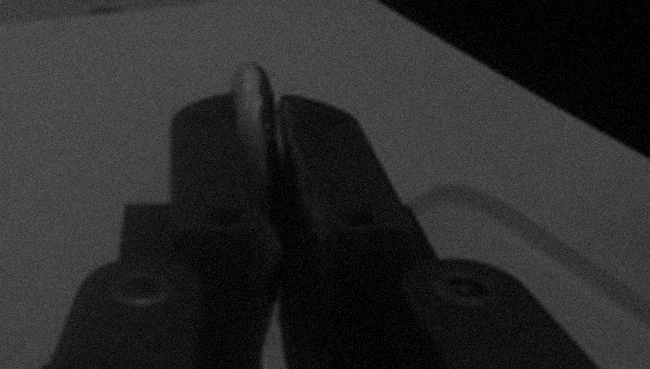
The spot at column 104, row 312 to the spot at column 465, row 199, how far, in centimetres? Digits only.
40.4

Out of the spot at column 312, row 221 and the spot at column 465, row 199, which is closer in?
spot at column 312, row 221

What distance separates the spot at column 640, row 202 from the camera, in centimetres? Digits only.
55.5

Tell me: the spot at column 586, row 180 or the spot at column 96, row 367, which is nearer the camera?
spot at column 96, row 367

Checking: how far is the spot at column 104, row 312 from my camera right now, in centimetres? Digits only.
6.7

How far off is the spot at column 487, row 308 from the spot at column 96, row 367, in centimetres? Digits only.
3.4

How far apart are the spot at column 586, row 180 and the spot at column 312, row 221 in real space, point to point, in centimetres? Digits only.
49.8

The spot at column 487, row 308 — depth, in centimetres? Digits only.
7.3

